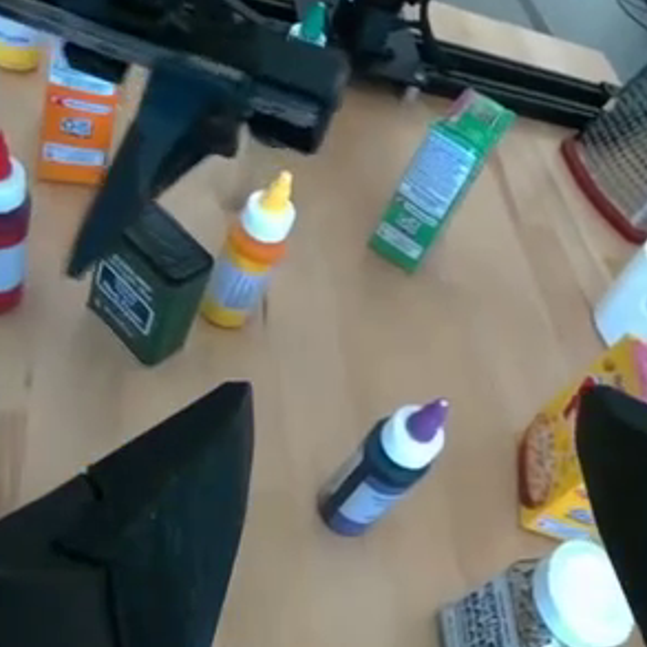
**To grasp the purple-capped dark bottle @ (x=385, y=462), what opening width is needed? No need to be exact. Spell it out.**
three centimetres

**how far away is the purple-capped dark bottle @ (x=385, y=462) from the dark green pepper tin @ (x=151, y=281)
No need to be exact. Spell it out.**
fifteen centimetres

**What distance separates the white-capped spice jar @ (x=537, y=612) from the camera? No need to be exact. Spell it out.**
thirty-one centimetres

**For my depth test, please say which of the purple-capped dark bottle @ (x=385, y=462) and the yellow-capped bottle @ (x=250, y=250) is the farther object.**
the yellow-capped bottle

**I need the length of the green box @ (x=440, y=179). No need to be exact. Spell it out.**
thirteen centimetres

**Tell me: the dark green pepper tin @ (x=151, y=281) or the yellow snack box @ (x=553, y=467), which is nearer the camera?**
the dark green pepper tin

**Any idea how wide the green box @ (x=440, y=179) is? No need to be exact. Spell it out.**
four centimetres

